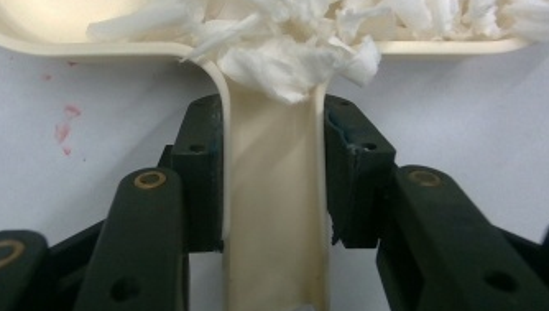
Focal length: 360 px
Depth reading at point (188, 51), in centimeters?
8 cm
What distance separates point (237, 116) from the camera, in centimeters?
9 cm
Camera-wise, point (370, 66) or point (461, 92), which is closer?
Point (370, 66)
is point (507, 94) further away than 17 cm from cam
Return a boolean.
False
